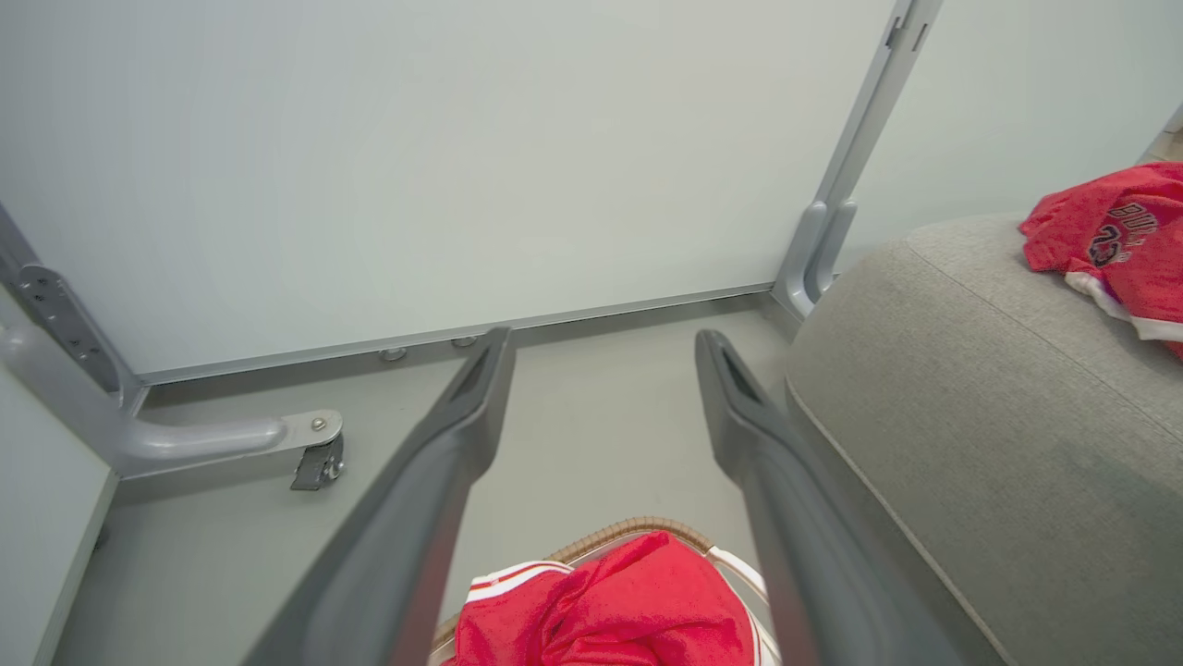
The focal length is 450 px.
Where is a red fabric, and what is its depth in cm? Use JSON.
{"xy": [642, 609], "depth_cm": 30.5}
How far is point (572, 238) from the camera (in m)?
0.605
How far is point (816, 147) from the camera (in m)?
0.652
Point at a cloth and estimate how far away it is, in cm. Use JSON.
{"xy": [1094, 220], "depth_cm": 34.1}
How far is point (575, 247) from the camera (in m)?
0.615
